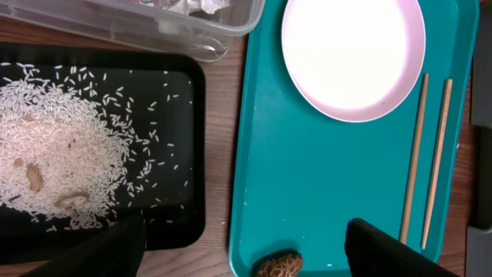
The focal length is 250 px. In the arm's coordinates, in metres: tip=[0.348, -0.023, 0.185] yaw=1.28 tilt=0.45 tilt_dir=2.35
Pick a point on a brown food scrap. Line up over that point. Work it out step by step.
Brown food scrap: at (33, 172)
Spot straight below the gripper: (208, 157)
Error right in the image ≈ -0.167 m
Error up in the image ≈ -0.009 m
Image right, in the arm's axes = (cos(yaw), sin(yaw)) = (cos(1.28), sin(1.28)) = (0.287, 0.958)
Image up, in the arm's axes = (-sin(yaw), cos(yaw)) = (-0.958, 0.287)
Move = error right × image right + error up × image up = -0.167 × (0.287, 0.958) + (-0.009) × (-0.958, 0.287) = (-0.039, -0.163) m
New position = tip + move = (0.348, -0.023) + (-0.039, -0.163) = (0.309, -0.186) m
Distance to move = √((-0.039)² + (-0.163)²) = 0.168 m
Lined up before moving (within 0.02 m)? 0.168 ≥ 0.02, so no
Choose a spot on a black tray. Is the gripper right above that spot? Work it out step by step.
Black tray: at (29, 245)
Spot straight below the gripper: (208, 157)
Error right in the image ≈ -0.174 m
Error up in the image ≈ -0.081 m
Image right, in the arm's axes = (cos(yaw), sin(yaw)) = (cos(1.28), sin(1.28)) = (0.287, 0.958)
Image up, in the arm's axes = (-sin(yaw), cos(yaw)) = (-0.958, 0.287)
Move = error right × image right + error up × image up = -0.174 × (0.287, 0.958) + (-0.081) × (-0.958, 0.287) = (0.028, -0.190) m
New position = tip + move = (0.348, -0.023) + (0.028, -0.190) = (0.376, -0.213) m
Distance to move = √(0.028² + (-0.190)²) = 0.192 m
Lined up (within 0.02 m)? 0.192 ≥ 0.02, so no
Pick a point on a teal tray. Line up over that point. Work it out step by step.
Teal tray: at (321, 166)
Spot straight below the gripper: (208, 157)
Error right in the image ≈ 0.140 m
Error up in the image ≈ -0.014 m
Image right, in the arm's axes = (cos(yaw), sin(yaw)) = (cos(1.28), sin(1.28)) = (0.287, 0.958)
Image up, in the arm's axes = (-sin(yaw), cos(yaw)) = (-0.958, 0.287)
Move = error right × image right + error up × image up = 0.140 × (0.287, 0.958) + (-0.014) × (-0.958, 0.287) = (0.054, 0.130) m
New position = tip + move = (0.348, -0.023) + (0.054, 0.130) = (0.402, 0.107) m
Distance to move = √(0.054² + 0.130²) = 0.141 m
Lined up before moving (within 0.02 m)? 0.141 ≥ 0.02, so no
